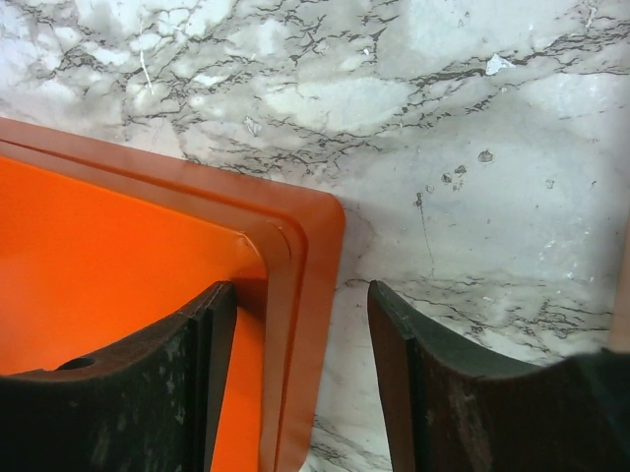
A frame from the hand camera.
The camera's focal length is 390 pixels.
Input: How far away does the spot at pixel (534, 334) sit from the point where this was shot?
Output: Maybe 18.5cm.
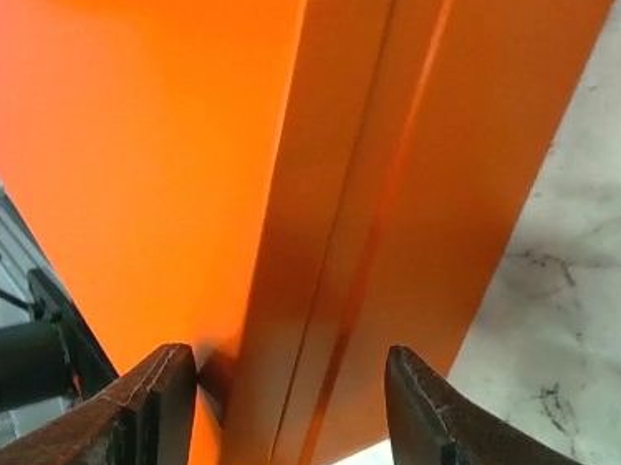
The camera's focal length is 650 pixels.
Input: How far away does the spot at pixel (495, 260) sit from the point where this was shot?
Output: Maybe 17.0cm.
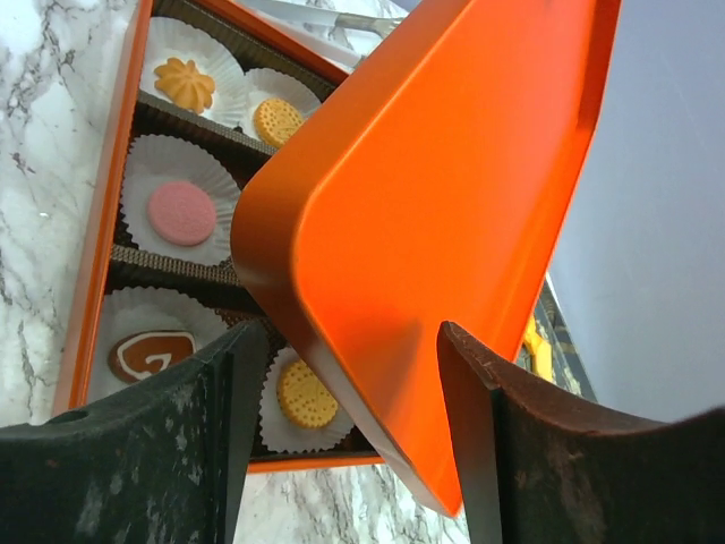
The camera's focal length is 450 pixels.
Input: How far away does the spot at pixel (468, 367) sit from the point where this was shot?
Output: Maybe 10.6cm.
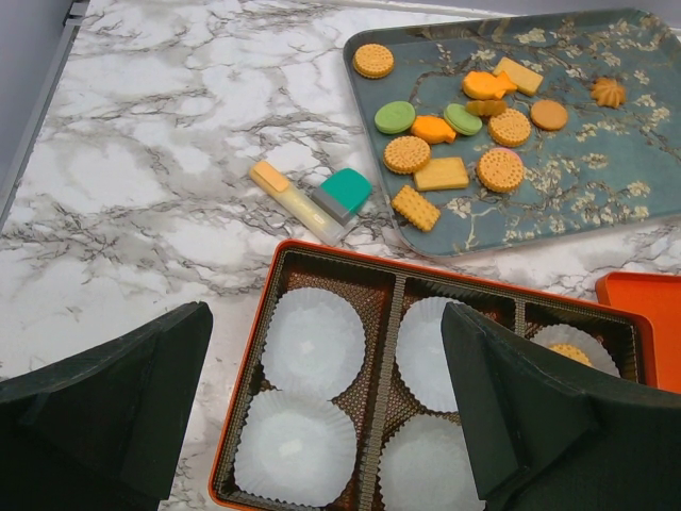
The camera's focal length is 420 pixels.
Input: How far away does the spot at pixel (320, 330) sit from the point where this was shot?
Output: Maybe 36.6cm.
